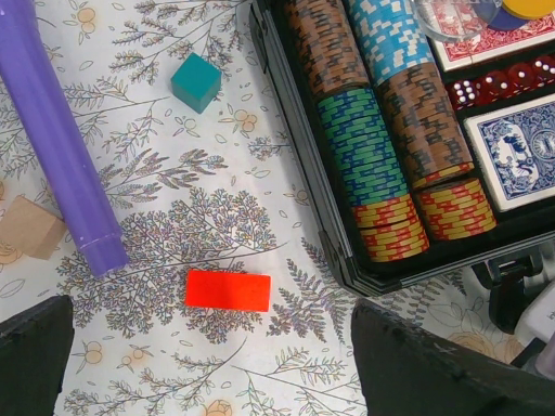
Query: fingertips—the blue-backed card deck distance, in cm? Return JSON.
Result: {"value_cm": 28.5}
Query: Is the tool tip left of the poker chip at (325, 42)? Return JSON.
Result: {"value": true}
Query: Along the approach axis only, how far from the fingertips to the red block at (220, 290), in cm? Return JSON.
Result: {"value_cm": 9.4}
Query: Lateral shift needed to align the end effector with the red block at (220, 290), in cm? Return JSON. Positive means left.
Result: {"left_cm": -0.6}
